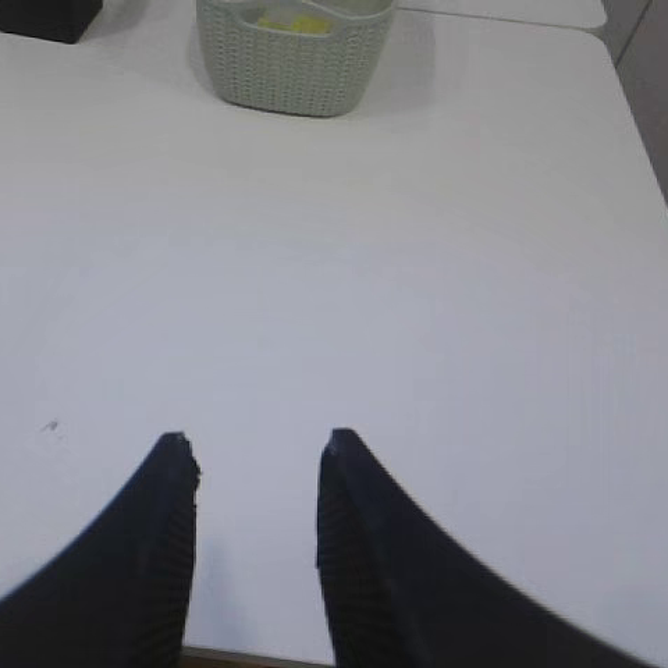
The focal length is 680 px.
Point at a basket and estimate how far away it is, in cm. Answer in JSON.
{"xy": [292, 57], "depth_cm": 50.5}
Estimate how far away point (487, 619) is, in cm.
6.6
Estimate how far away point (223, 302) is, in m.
0.42
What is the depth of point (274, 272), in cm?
44.2
